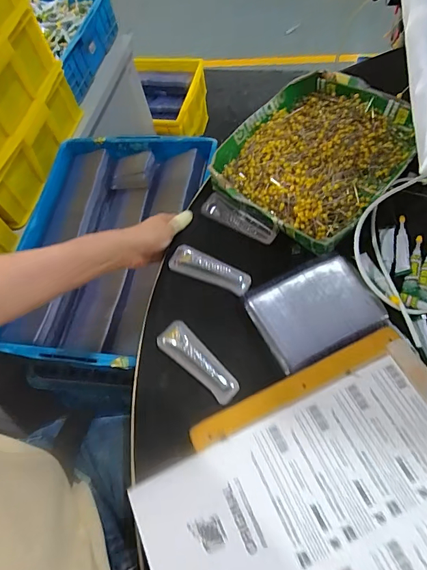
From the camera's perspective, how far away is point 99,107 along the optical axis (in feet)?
3.59

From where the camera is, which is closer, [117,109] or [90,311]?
[90,311]

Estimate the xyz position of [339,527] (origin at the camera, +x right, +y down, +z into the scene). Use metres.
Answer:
(0.101, 0.195, 0.340)

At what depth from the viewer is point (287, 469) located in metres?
0.36

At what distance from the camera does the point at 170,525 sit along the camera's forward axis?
13.77 inches

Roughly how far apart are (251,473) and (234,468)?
1.5 cm

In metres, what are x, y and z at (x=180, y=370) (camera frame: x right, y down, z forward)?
(-0.039, 0.096, 0.454)

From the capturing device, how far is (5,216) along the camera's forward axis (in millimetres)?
792

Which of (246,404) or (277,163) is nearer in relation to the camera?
(246,404)

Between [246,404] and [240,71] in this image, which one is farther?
[240,71]

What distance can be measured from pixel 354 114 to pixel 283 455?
0.47m

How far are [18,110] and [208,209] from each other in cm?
51.1

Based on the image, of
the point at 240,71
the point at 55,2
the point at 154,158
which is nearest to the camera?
the point at 154,158

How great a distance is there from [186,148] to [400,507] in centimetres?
72.7

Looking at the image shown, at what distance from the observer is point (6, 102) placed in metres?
0.71

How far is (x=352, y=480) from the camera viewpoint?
353 millimetres

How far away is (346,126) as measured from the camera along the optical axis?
55.6cm

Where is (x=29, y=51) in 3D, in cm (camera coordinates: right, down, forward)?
(-36.6, -46.4, 73.8)

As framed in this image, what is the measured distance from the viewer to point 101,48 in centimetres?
100.9

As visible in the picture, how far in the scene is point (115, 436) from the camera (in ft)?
1.65

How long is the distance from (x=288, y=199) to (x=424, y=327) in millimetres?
210

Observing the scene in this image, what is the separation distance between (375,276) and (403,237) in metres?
0.07

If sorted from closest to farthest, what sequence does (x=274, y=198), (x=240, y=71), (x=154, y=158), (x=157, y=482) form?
(x=157, y=482), (x=274, y=198), (x=154, y=158), (x=240, y=71)
